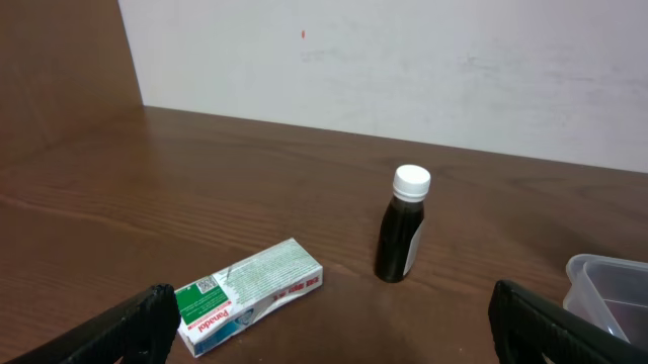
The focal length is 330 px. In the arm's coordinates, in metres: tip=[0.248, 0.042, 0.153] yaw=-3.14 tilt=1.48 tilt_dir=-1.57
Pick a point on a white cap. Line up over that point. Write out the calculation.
White cap: at (412, 175)
Where the gripper would land: below the picture
Error right in the picture: about 0.075 m
Error up in the picture: about 0.172 m
Picture right, in the arm's axes = (cos(yaw), sin(yaw)) = (cos(-3.14), sin(-3.14)) = (-1.000, -0.002)
Picture up, in the arm's axes = (-sin(yaw), cos(yaw)) = (0.002, -1.000)
Move = error right * picture right + error up * picture up = 0.075 * (-1.000, -0.002) + 0.172 * (0.002, -1.000) = (-0.075, -0.172) m
Target = tip + move = (0.248, 0.042) + (-0.075, -0.172) = (0.173, -0.130) m
Length of the move = sqrt((-0.075)^2 + (-0.172)^2) = 0.188 m
Lined up before moving (within 0.02 m)? 0.188 >= 0.02, so no
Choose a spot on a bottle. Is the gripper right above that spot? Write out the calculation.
Bottle: at (401, 225)
Where the gripper would land: below the picture
Error right in the picture: about 0.072 m
Error up in the picture: about 0.162 m
Picture right, in the arm's axes = (cos(yaw), sin(yaw)) = (cos(-3.14), sin(-3.14)) = (-1.000, -0.002)
Picture up, in the arm's axes = (-sin(yaw), cos(yaw)) = (0.002, -1.000)
Move = error right * picture right + error up * picture up = 0.072 * (-1.000, -0.002) + 0.162 * (0.002, -1.000) = (-0.072, -0.162) m
Target = tip + move = (0.248, 0.042) + (-0.072, -0.162) = (0.176, -0.120) m
Length of the move = sqrt((-0.072)^2 + (-0.162)^2) = 0.177 m
Lined up (within 0.02 m)? 0.177 >= 0.02, so no
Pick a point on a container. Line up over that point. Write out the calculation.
Container: at (620, 287)
Where the gripper would land: below the picture
Error right in the picture: about 0.203 m
Error up in the picture: about 0.087 m
Picture right, in the arm's axes = (cos(yaw), sin(yaw)) = (cos(-3.14), sin(-3.14)) = (-1.000, -0.002)
Picture up, in the arm's axes = (-sin(yaw), cos(yaw)) = (0.002, -1.000)
Move = error right * picture right + error up * picture up = 0.203 * (-1.000, -0.002) + 0.087 * (0.002, -1.000) = (-0.203, -0.087) m
Target = tip + move = (0.248, 0.042) + (-0.203, -0.087) = (0.045, -0.045) m
Length of the move = sqrt((-0.203)^2 + (-0.087)^2) = 0.221 m
Lined up before moving (within 0.02 m)? 0.221 >= 0.02, so no
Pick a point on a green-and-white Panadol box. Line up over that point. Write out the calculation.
Green-and-white Panadol box: at (228, 299)
Where the gripper would land: below the picture
Error right in the picture: about -0.067 m
Error up in the picture: about 0.106 m
Picture right, in the arm's axes = (cos(yaw), sin(yaw)) = (cos(-3.14), sin(-3.14)) = (-1.000, -0.002)
Picture up, in the arm's axes = (-sin(yaw), cos(yaw)) = (0.002, -1.000)
Move = error right * picture right + error up * picture up = -0.067 * (-1.000, -0.002) + 0.106 * (0.002, -1.000) = (0.067, -0.106) m
Target = tip + move = (0.248, 0.042) + (0.067, -0.106) = (0.315, -0.064) m
Length of the move = sqrt(0.067^2 + (-0.106)^2) = 0.125 m
Lined up before moving (within 0.02 m)? 0.125 >= 0.02, so no
